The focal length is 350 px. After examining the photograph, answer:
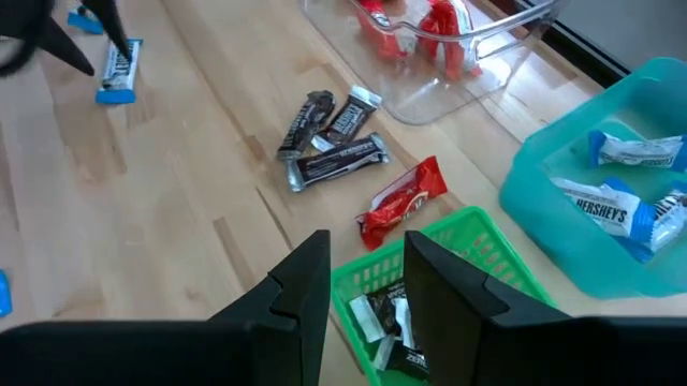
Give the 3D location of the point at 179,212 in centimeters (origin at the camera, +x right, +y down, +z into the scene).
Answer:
(-13.2, 1.8, 28.2)

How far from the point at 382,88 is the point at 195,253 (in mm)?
231

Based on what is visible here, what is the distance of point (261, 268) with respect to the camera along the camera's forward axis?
0.26m

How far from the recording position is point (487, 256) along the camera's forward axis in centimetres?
23.0

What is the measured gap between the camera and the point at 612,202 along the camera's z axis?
0.817 ft

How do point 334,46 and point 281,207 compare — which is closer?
point 281,207

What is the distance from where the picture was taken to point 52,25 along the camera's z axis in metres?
0.30

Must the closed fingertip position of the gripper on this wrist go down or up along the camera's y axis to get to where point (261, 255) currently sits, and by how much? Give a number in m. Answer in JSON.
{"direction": "down", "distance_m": 0.031}

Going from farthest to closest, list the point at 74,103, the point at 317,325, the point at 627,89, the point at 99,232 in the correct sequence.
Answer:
the point at 74,103
the point at 627,89
the point at 99,232
the point at 317,325

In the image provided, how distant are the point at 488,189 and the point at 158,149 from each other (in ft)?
0.96

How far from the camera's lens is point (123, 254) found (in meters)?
0.26

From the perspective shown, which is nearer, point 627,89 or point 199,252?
point 199,252

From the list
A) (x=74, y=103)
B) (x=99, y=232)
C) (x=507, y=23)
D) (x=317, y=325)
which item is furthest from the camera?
(x=74, y=103)

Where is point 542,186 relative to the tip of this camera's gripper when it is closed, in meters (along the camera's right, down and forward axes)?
(0.125, -0.022, 0.127)

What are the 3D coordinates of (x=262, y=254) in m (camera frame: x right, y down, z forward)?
(-0.061, 0.049, 0.266)

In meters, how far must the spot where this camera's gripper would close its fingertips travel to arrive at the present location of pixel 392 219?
0.15

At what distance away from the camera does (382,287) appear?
24.6cm

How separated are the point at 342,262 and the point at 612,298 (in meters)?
0.19

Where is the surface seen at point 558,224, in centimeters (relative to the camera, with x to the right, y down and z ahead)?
(15.0, 2.4, 24.2)

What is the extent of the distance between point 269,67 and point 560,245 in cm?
31.0

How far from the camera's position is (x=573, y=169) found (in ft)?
1.01

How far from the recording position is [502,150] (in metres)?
0.32

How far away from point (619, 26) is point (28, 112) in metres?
0.62

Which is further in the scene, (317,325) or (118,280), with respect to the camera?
(118,280)

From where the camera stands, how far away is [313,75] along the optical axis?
0.36 meters

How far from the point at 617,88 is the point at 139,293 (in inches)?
16.02

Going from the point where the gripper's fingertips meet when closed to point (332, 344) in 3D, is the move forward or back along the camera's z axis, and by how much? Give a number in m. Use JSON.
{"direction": "forward", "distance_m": 0.127}
